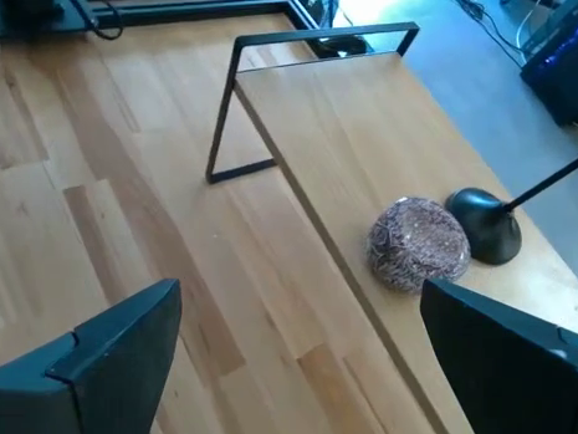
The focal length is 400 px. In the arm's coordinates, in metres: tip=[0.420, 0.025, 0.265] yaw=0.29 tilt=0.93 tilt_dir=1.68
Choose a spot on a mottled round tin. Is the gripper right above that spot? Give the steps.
Mottled round tin: pixel (419, 244)
Going straight down, the gripper lands at: (209, 413)
Offset right in the image ≈ 0.106 m
Offset up in the image ≈ 0.079 m
Image right, in the arm's axes = (cos(yaw), sin(yaw)) = (cos(0.29), sin(0.29)) = (0.958, 0.286)
Image up, in the arm's axes = (-sin(yaw), cos(yaw)) = (-0.286, 0.958)
Move = offset right × image right + offset up × image up = 0.106 × (0.958, 0.286) + 0.079 × (-0.286, 0.958) = (0.079, 0.106) m
Target = tip + move = (0.420, 0.025) + (0.079, 0.106) = (0.499, 0.131) m
Distance to move = √(0.079² + 0.106²) = 0.132 m
Lined up (within 0.02 m)? 0.132 ≥ 0.02, so no
